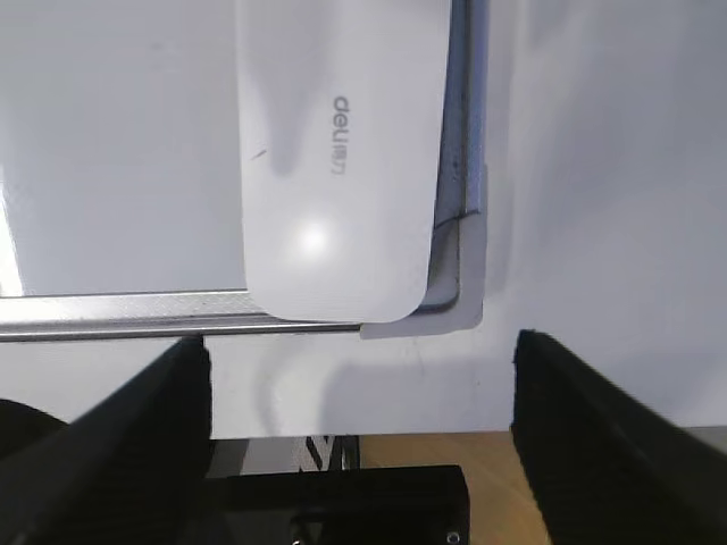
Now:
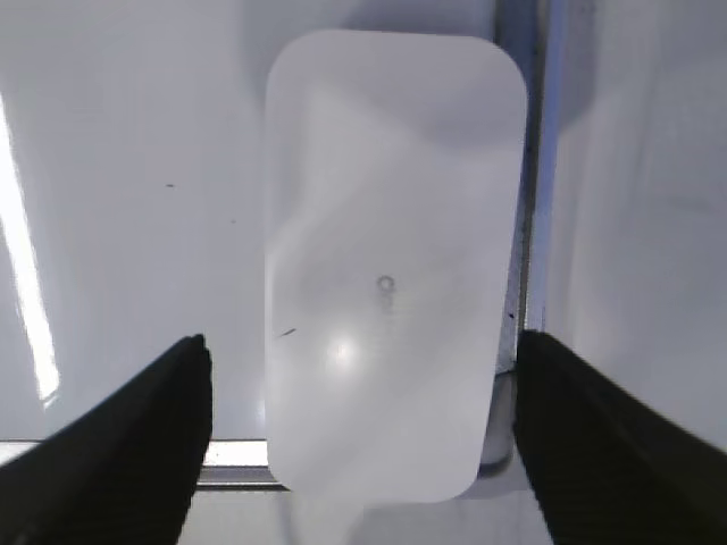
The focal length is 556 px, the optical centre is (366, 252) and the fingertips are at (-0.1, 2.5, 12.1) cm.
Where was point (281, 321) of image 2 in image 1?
[254, 143]
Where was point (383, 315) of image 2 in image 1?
[339, 135]
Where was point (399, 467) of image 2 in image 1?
[358, 284]
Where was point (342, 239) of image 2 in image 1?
[302, 63]
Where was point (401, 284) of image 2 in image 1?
[353, 106]
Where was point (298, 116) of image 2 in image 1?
out of view
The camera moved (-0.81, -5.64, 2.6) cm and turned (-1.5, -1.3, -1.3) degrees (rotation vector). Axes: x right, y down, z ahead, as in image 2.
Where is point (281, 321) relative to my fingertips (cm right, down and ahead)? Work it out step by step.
Same point in image 1: (254, 143)
Lens distortion: small
With the camera's turn undone = (254, 143) rotated by (1.5, 1.3, 1.3) degrees = (269, 126)
Disparity in y = 126 - 321 = -195 px
Pixels from centre = 126 - 252 = -126 px
Depth = (focal length * move down - pixels from centre * move ahead) / disparity = (556 * (-5.64) - (-126) * 2.6) / (-195) = (-3135.84 - (-327.6)) / (-195) = -2808.24 / (-195) = 14.4 cm
Right of the camera = (x - centre x) * depth / focal length = (281 - 366) * 14.4 / 556 = -2.2 cm
Down from the camera = (y - centre y) * depth / focal length = (321 - 252) * 14.4 / 556 = 1.8 cm
From the fingertips = (right, down, depth) - fingertips = (-2.2, 1.8, 14.4) - (-0.1, 2.5, 12.1) = (-2.1, -0.7, 2.3) cm
Between the fingers? no
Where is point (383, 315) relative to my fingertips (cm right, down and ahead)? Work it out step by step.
Same point in image 1: (339, 135)
Lens distortion: small
With the camera's turn undone = (339, 135) rotated by (1.5, 1.3, 1.3) degrees = (354, 119)
Disparity in y = 119 - 315 = -196 px
Pixels from centre = 119 - 252 = -133 px
Depth = (focal length * move down - pixels from centre * move ahead) / disparity = (556 * (-5.64) - (-133) * 2.6) / (-196) = (-3135.84 - (-345.8)) / (-196) = -2790.04 / (-196) = 14.2 cm
Right of the camera = (x - centre x) * depth / focal length = (383 - 366) * 14.2 / 556 = 0.4 cm
Down from the camera = (y - centre y) * depth / focal length = (315 - 252) * 14.2 / 556 = 1.6 cm
From the fingertips = (right, down, depth) - fingertips = (0.4, 1.6, 14.2) - (-0.1, 2.5, 12.1) = (0.5, -0.9, 2.1) cm
Between the fingers? no
